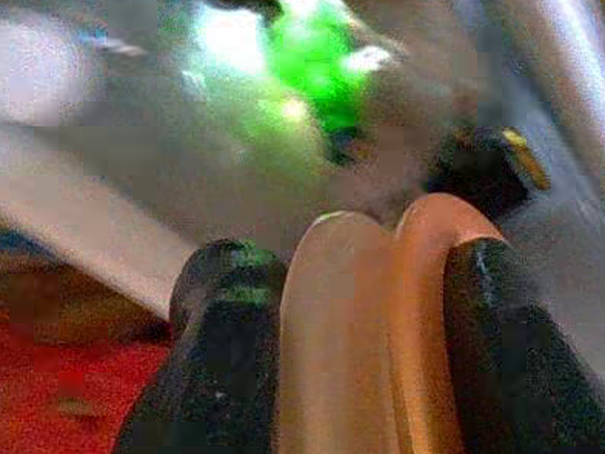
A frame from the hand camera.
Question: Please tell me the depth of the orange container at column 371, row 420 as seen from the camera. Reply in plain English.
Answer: The orange container at column 371, row 420 appears at a camera distance of 71 mm.

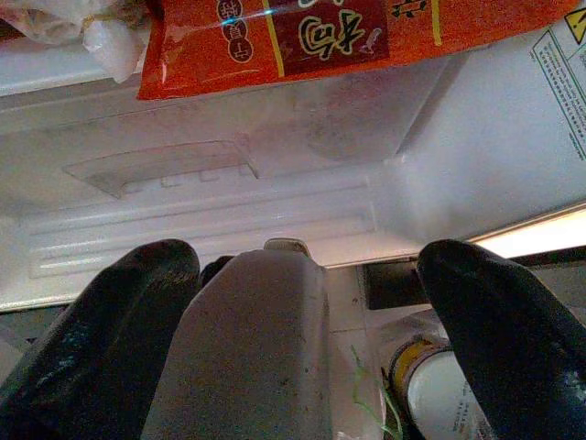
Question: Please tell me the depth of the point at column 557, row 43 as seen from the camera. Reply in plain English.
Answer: The point at column 557, row 43 appears at a camera distance of 142 mm.

